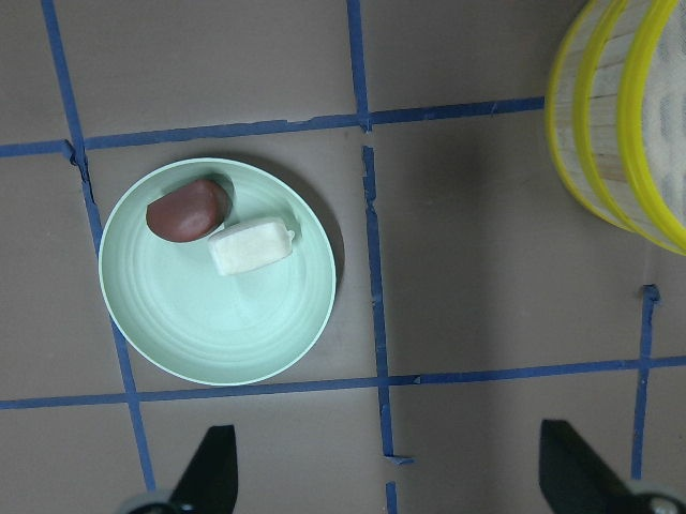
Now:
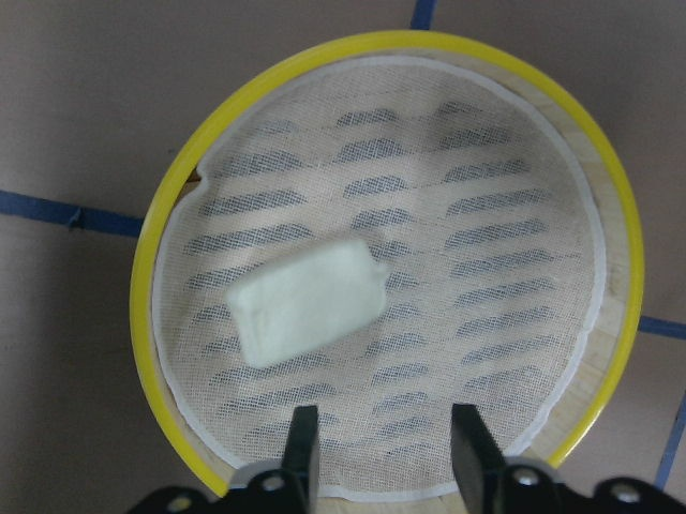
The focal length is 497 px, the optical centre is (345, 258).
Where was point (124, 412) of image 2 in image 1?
[539, 216]
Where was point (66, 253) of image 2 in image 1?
[495, 129]
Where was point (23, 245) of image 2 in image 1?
[472, 131]
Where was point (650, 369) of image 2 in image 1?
out of view
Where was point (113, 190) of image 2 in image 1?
[514, 85]
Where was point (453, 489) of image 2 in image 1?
out of view
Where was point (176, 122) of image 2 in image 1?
[542, 33]
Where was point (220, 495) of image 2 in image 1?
on the gripper
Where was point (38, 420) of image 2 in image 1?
[493, 230]
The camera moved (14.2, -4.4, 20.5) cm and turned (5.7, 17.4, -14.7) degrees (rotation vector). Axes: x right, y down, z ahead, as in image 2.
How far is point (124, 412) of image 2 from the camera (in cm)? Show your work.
Match in image 1: (539, 216)
Lens distortion: small
Corrected for the turn = (539, 216) rotated by (-5.7, -17.4, 14.7) degrees = (378, 295)
Shift in x = 378 - 124 = 254 px
Pixels from centre = 378 - 345 = 33 px
Depth = (focal length * move right - pixels from centre * move ahead) / shift = (497 * 14.2 - 33 * 20.5) / 254 = (7057.4 - 676.5) / 254 = 6380.9 / 254 = 25.1 cm
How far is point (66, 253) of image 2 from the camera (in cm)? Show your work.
Match in image 1: (495, 129)
Lens distortion: small
Corrected for the turn = (495, 129) rotated by (-5.7, -17.4, 14.7) degrees = (360, 206)
Shift in x = 360 - 66 = 294 px
Pixels from centre = 360 - 345 = 15 px
Depth = (focal length * move right - pixels from centre * move ahead) / shift = (497 * 14.2 - 15 * 20.5) / 294 = (7057.4 - 307.5) / 294 = 6749.9 / 294 = 23.0 cm
